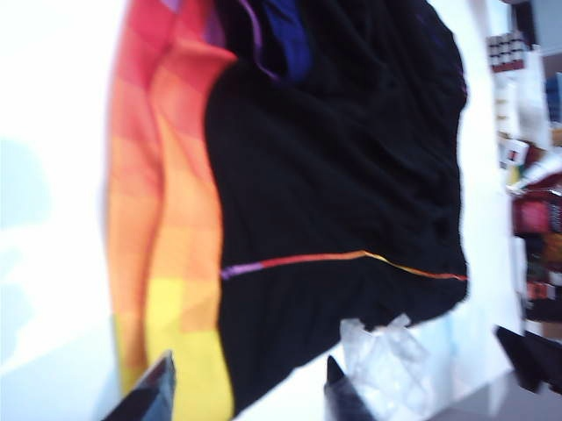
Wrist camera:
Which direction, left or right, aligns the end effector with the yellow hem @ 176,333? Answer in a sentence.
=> Relative to my fingers, the yellow hem @ 176,333 is on my left.
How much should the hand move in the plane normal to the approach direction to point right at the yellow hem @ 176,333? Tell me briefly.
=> Go 33 mm to the left and 34 mm down.
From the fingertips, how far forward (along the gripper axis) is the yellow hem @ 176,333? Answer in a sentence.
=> The approach depth from the fingertips to the yellow hem @ 176,333 is about 44 mm.
